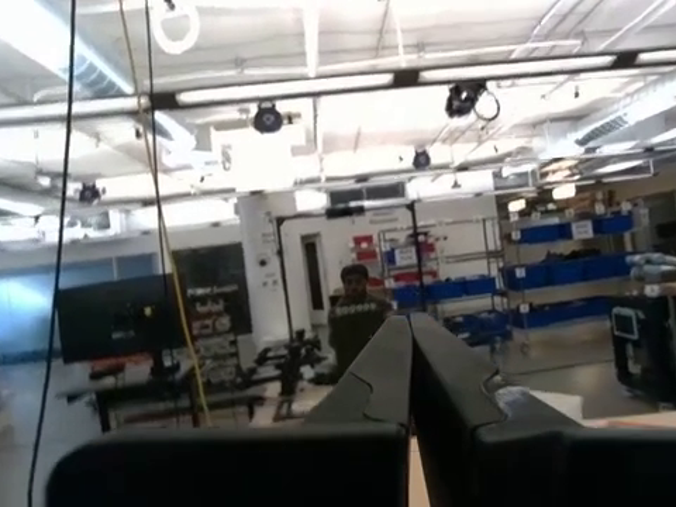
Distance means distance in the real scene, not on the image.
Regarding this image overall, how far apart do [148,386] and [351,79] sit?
1.878 m

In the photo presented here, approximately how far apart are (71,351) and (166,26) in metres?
1.926

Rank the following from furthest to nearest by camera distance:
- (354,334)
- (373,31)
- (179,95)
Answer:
(373,31) → (354,334) → (179,95)

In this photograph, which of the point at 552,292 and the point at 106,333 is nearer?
the point at 106,333

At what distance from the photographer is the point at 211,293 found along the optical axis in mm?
5091

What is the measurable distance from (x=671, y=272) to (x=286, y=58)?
10.875 feet

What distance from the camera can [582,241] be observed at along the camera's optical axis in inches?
193.22

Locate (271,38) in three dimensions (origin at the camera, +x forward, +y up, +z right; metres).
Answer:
(3.302, 1.534, -0.472)

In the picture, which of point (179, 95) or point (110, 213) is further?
point (110, 213)

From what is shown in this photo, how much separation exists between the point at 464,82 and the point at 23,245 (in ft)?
15.331

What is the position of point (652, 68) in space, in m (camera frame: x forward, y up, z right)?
(2.459, 1.063, 1.803)

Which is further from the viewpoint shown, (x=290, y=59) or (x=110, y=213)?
(x=110, y=213)

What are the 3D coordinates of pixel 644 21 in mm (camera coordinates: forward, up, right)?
(3430, 1852, 2444)

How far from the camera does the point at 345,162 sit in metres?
5.190

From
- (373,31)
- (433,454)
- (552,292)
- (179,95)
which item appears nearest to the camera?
(433,454)

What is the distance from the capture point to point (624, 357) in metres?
3.458

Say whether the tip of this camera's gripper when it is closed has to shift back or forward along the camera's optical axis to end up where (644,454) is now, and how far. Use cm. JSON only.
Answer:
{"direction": "back", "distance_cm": 7.5}

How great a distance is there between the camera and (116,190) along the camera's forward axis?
194.42 inches

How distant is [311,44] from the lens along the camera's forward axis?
109.16 inches

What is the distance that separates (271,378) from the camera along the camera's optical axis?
2566 millimetres

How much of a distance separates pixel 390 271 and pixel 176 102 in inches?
129.47

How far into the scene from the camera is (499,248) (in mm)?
5069

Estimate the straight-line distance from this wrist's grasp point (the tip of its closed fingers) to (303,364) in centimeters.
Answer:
262.9

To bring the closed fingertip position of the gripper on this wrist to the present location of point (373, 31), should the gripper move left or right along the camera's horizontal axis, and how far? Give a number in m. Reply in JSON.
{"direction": "right", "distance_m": 0.249}

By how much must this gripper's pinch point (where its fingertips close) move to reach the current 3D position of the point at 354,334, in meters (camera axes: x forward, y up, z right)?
(2.413, -0.428, 0.074)

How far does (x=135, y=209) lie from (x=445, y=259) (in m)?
3.379

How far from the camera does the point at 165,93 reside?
2.237m
